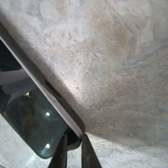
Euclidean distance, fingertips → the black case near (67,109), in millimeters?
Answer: 26
